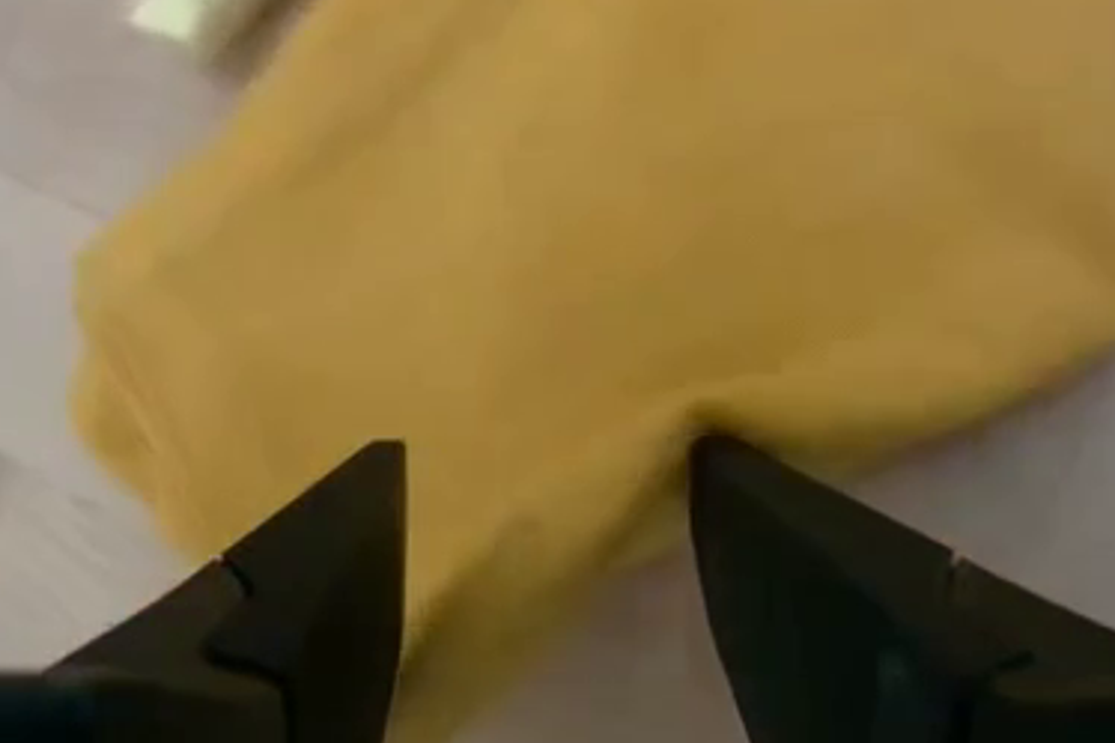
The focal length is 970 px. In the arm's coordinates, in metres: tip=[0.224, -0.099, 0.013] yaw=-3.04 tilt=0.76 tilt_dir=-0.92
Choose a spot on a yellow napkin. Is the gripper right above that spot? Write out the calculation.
Yellow napkin: pixel (508, 413)
Going straight down, the gripper lands at: (579, 483)
Gap right in the picture ≈ -0.014 m
Gap up in the picture ≈ 0.011 m
Picture right, in the arm's axes = (cos(yaw), sin(yaw)) = (cos(-3.04), sin(-3.04)) = (-0.995, -0.101)
Picture up, in the arm's axes = (-sin(yaw), cos(yaw)) = (0.101, -0.995)
Move = gap right × picture right + gap up × picture up = -0.014 × (-0.995, -0.101) + 0.011 × (0.101, -0.995) = (0.015, -0.010) m
Goal = tip + move = (0.224, -0.099) + (0.015, -0.010) = (0.239, -0.109) m
Length of the move = √(0.015² + (-0.010)²) = 0.018 m
Lined up (within 0.02 m)? 0.018 < 0.02, so yes
